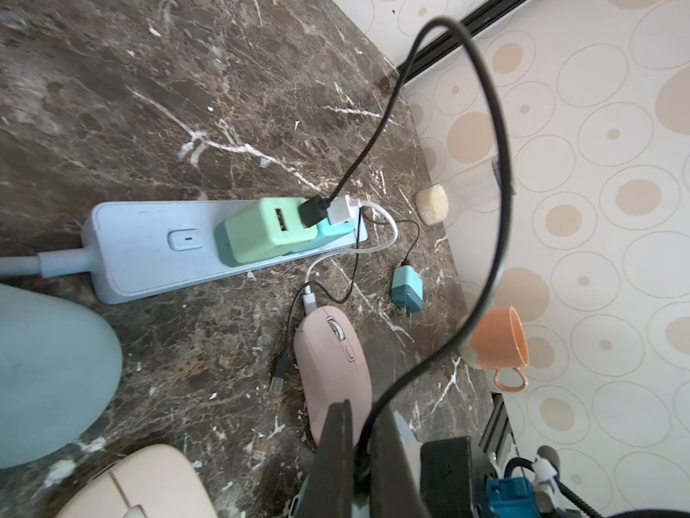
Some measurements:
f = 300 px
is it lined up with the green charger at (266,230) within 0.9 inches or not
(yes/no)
No
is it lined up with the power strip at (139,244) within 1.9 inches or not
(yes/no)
No
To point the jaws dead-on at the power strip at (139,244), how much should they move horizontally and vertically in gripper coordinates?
The alignment correction needed for the power strip at (139,244) in the tool frame is 107 millimetres to the left and 22 millimetres up.
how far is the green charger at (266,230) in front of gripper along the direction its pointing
Looking down the gripper's axis, the fingertips are behind the green charger at (266,230) by 82 millimetres.
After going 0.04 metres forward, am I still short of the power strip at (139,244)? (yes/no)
Yes
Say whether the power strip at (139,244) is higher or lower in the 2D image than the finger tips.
In the 2D image, the power strip at (139,244) appears higher than the finger tips.
